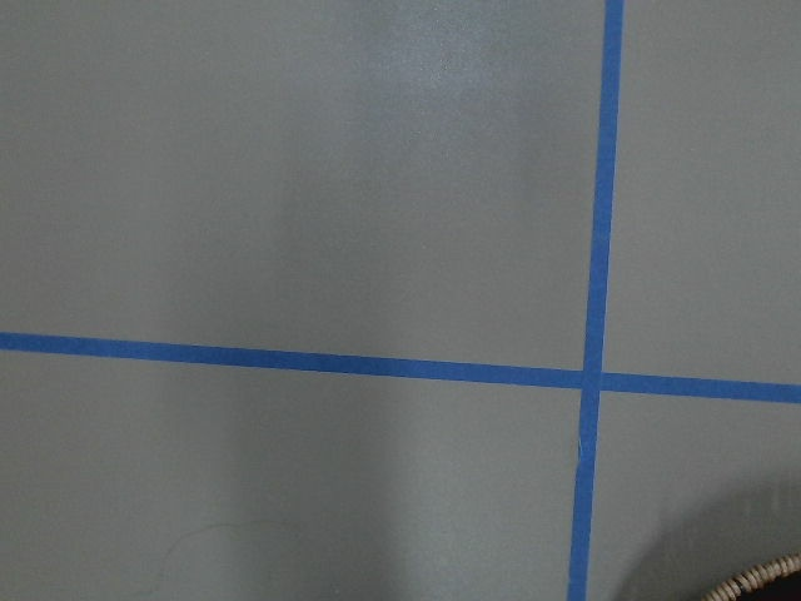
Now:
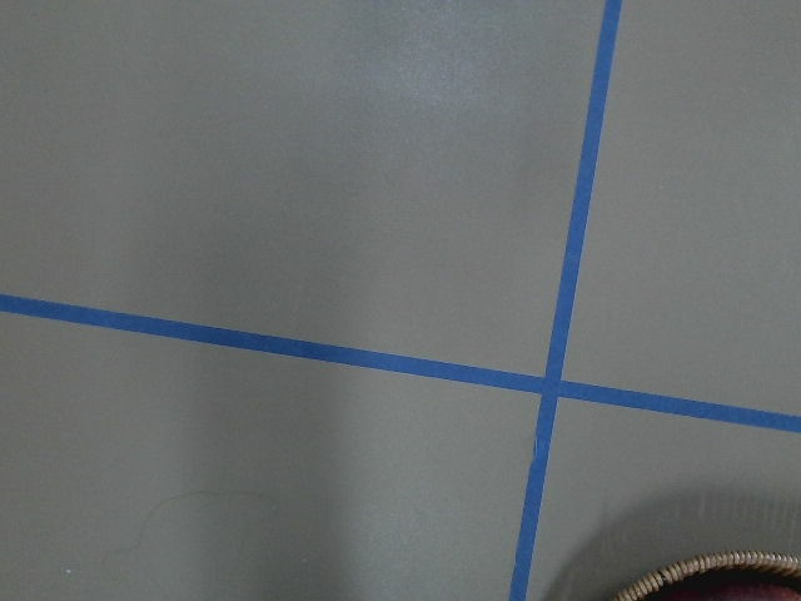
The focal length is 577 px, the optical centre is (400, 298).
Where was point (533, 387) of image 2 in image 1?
[572, 382]
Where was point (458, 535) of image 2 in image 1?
[503, 552]
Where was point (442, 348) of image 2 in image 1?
[466, 348]
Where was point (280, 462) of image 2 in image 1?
[303, 486]
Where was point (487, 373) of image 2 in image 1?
[519, 371]
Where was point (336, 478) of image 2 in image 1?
[364, 499]
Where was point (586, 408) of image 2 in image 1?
[632, 401]
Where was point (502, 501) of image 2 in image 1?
[549, 511]
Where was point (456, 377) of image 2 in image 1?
[484, 378]
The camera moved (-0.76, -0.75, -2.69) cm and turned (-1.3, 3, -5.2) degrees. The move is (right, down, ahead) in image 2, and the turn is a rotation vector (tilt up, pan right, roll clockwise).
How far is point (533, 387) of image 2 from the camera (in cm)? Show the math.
Same point in image 1: (572, 382)
Lens distortion: small
Without the rotation = (572, 382) rotated by (1.3, -3, 5.2) degrees = (532, 381)
Disparity in y = 381 - 387 = -6 px, too small to triangulate
Depth ~ 34.9 cm
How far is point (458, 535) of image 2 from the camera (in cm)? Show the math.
Same point in image 1: (503, 552)
Lens distortion: small
Without the rotation = (503, 552) rotated by (1.3, -3, 5.2) degrees = (449, 542)
Disparity in x = 449 - 458 = -9 px, too small to triangulate
Depth ~ 34.7 cm
